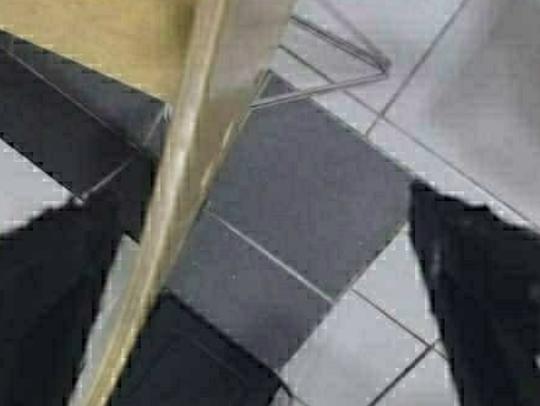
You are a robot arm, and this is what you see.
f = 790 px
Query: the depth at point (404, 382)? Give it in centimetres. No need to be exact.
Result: 134 centimetres
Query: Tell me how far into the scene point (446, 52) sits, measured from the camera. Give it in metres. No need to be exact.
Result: 1.04 metres
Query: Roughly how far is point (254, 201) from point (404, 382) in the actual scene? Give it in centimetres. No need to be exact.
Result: 40 centimetres
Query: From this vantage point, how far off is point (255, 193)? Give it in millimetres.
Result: 1274 millimetres
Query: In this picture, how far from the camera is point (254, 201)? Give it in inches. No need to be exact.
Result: 51 inches
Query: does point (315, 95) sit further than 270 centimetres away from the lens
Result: no
